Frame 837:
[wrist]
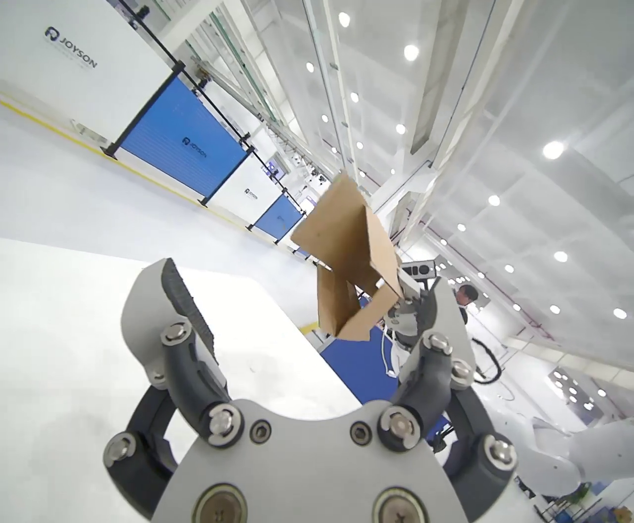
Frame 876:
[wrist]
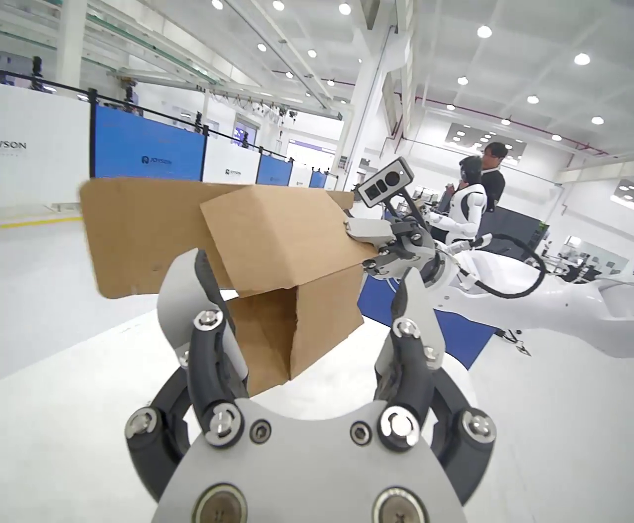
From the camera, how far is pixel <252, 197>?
16 centimeters
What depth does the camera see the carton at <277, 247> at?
15 centimeters
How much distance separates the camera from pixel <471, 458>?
6 centimeters
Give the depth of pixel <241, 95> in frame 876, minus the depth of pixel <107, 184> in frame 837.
414 centimeters
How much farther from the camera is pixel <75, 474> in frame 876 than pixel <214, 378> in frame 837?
11 centimeters
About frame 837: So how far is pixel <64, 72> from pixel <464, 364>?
290 centimeters
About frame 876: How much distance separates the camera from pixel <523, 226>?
492 centimeters
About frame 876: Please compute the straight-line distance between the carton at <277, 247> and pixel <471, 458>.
13 centimeters
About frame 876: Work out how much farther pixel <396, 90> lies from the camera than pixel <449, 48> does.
196 centimeters
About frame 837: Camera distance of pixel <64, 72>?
159 centimeters
